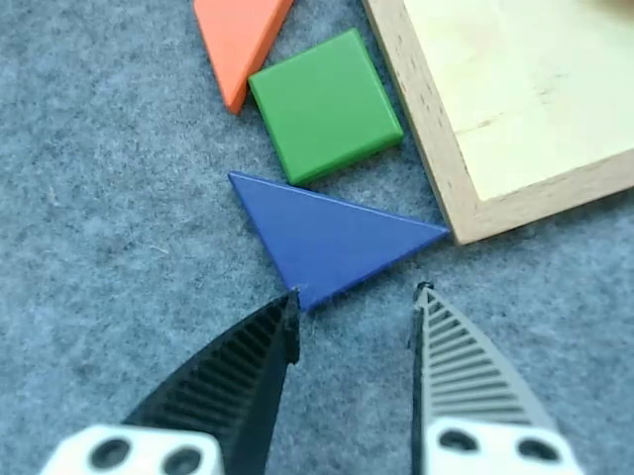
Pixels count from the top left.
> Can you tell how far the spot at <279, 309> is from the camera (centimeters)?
About 11.2 centimeters
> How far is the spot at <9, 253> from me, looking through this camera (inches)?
About 5.6 inches
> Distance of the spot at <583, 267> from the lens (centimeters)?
About 12.4 centimeters
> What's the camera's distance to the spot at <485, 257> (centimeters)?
About 12.7 centimeters
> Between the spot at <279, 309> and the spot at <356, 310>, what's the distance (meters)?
About 0.028 meters
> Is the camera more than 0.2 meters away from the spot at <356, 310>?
Nope
